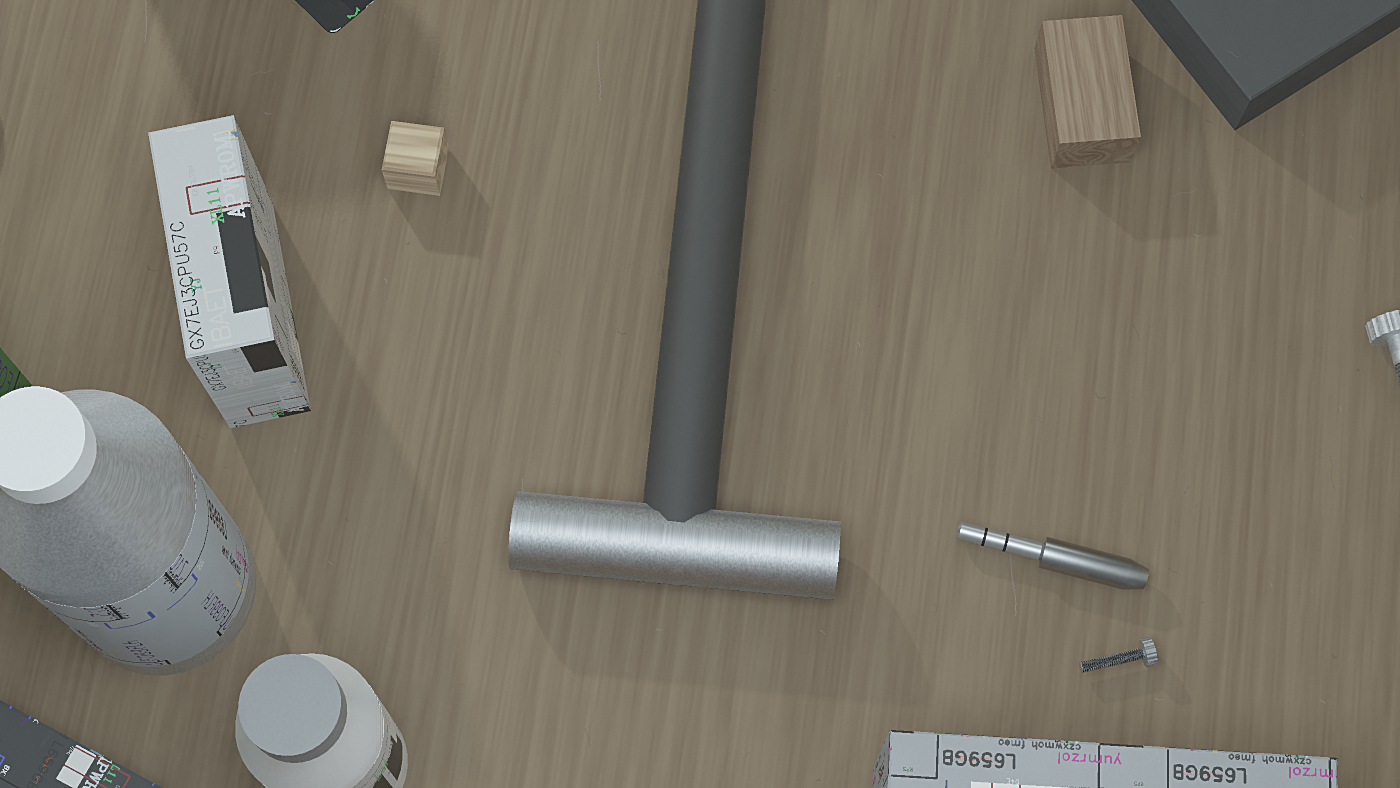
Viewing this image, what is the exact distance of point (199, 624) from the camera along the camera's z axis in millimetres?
766

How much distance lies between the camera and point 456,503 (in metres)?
0.821

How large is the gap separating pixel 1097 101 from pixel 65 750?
0.419 m

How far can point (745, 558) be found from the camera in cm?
78.9

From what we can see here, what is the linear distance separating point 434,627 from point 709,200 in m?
0.176

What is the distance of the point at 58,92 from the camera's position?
87.0 cm

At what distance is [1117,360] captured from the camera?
83.7 centimetres

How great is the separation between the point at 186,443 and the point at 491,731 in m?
0.149

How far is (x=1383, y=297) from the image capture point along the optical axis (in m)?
0.844

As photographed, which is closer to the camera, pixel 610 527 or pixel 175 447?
pixel 175 447

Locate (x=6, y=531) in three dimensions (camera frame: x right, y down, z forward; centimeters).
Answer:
(-19.8, 3.9, 67.8)

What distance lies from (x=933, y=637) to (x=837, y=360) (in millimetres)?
104

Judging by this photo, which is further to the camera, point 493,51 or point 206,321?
point 493,51

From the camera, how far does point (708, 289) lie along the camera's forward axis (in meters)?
0.818

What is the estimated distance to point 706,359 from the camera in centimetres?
81.1

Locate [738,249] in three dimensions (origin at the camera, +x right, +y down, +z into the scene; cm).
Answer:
(1.4, -5.1, 83.1)

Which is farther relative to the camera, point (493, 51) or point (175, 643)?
point (493, 51)

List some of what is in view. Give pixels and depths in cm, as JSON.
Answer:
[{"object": "block", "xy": [1086, 91], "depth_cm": 84.5}, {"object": "bolt", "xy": [1128, 656], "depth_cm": 79.7}]
